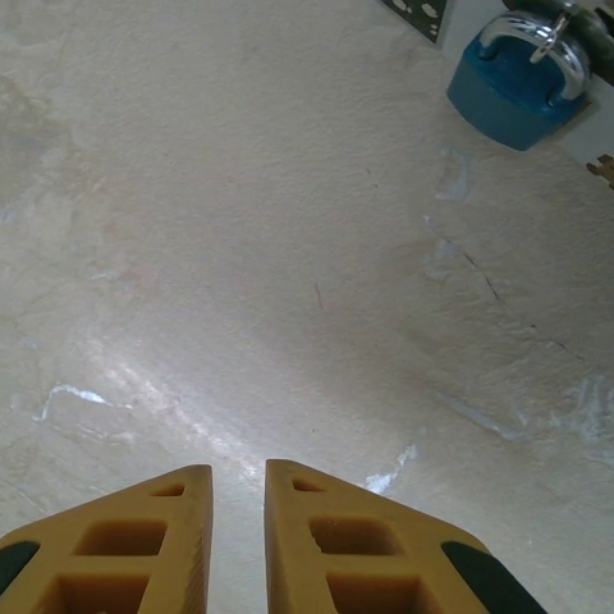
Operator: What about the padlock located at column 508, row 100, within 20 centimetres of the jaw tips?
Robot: yes
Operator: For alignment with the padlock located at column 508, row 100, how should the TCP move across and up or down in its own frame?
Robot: right 5.4 centimetres / up 6.4 centimetres
